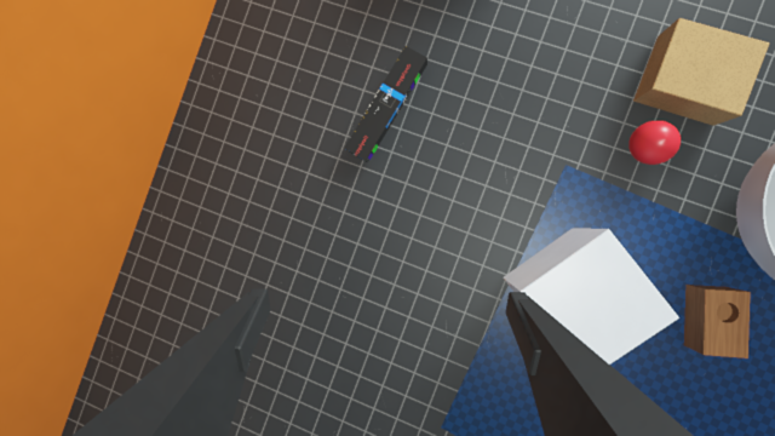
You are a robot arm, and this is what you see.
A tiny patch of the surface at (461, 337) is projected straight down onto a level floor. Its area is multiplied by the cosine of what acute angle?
About 0 degrees
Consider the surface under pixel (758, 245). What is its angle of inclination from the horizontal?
About 81 degrees
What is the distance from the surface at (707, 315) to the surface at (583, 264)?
About 6.1 in
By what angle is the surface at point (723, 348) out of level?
About 0 degrees
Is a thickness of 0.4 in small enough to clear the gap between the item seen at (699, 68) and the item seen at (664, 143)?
Yep
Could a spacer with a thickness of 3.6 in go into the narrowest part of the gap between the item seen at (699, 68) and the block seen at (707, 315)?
Yep
